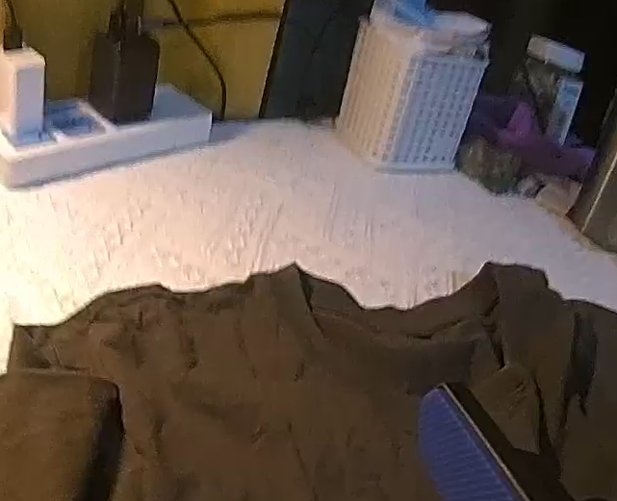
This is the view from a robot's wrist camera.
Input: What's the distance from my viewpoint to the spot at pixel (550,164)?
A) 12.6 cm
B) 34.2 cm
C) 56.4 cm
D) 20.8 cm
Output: C) 56.4 cm
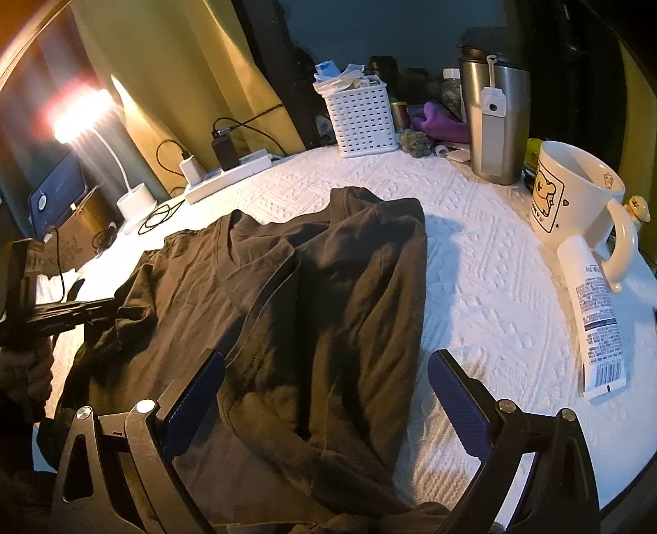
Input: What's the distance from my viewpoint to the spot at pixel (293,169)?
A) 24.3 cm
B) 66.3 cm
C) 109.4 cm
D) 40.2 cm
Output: D) 40.2 cm
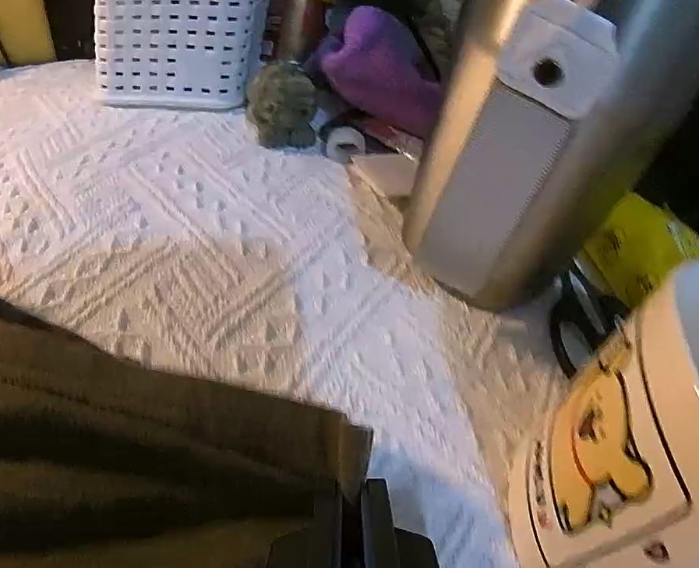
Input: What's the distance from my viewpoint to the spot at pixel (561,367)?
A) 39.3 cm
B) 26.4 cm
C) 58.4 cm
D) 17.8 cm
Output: D) 17.8 cm
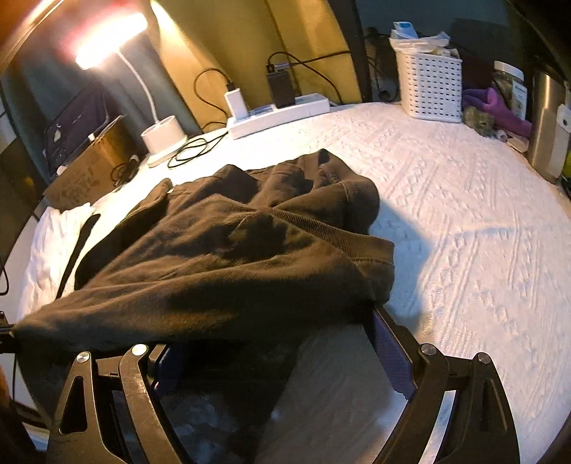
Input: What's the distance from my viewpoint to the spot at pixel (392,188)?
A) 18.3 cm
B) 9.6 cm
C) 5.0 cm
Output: A) 18.3 cm
